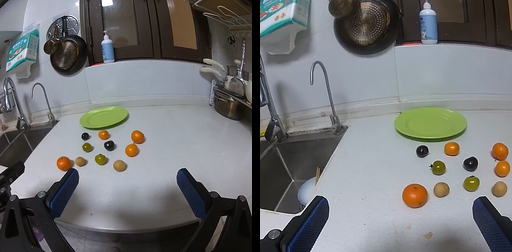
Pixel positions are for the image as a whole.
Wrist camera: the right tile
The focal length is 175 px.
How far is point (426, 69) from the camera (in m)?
0.569
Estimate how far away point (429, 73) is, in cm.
57.7
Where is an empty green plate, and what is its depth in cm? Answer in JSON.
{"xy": [430, 123], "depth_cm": 54.1}
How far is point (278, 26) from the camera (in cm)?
35.0
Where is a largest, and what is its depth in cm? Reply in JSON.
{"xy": [414, 195], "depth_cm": 26.8}
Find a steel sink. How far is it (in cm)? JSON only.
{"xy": [260, 171], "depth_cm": 49.4}
